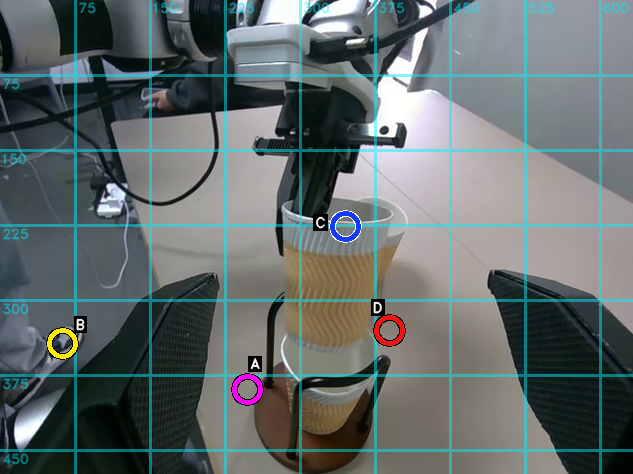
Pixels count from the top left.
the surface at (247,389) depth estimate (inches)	14.0
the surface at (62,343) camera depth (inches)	45.3
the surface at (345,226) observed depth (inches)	8.5
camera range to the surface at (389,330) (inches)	16.6
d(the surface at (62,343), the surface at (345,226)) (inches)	49.0
